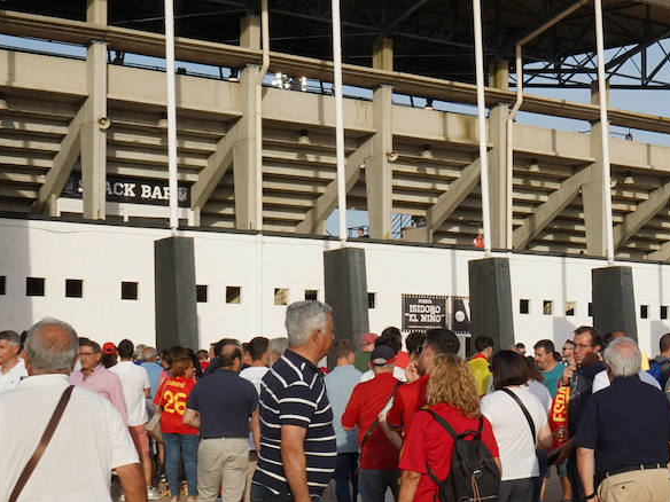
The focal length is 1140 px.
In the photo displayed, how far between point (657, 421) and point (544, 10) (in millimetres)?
33139

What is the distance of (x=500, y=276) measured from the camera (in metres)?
32.5

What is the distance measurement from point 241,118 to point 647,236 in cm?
1866

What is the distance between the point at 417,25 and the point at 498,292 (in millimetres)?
14214

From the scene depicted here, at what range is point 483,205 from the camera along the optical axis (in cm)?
3174

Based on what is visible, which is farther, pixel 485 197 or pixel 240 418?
pixel 485 197

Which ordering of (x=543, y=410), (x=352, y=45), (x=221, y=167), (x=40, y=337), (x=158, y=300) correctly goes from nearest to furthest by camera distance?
(x=40, y=337), (x=543, y=410), (x=158, y=300), (x=221, y=167), (x=352, y=45)

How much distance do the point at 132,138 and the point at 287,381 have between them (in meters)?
28.5

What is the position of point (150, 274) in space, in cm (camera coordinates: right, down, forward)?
(-445, 61, 2909)

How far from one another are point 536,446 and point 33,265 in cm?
2141

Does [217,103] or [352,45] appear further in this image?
[352,45]

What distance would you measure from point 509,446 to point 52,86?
82.0ft

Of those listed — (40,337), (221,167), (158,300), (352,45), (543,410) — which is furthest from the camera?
(352,45)

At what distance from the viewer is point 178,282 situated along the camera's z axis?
28.1 m

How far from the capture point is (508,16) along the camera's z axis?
134 ft

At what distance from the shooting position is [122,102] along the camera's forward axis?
32232 mm

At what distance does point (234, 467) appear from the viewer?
11042mm

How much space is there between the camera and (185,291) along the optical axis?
92.3 feet

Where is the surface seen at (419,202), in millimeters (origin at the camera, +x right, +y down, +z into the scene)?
(2888, -1663, 39144)

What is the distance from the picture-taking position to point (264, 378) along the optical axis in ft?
19.2

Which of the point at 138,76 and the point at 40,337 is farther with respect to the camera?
the point at 138,76

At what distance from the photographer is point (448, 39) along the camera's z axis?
139ft

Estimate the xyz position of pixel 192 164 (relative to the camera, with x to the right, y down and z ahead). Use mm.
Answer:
(-4170, -2546, 35381)
